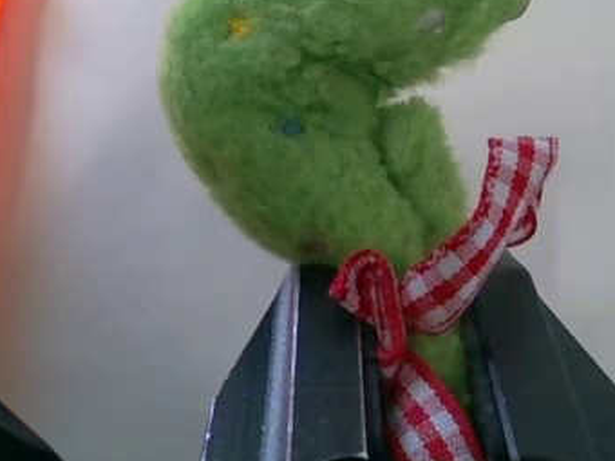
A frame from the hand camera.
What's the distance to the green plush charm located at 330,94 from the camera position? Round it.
8 cm

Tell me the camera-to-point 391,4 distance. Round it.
8 cm

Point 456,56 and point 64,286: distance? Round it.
8 cm

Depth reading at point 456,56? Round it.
9 cm

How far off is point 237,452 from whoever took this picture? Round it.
6 cm

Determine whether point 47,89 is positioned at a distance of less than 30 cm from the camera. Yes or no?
Yes

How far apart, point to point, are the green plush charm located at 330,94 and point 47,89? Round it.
11 cm

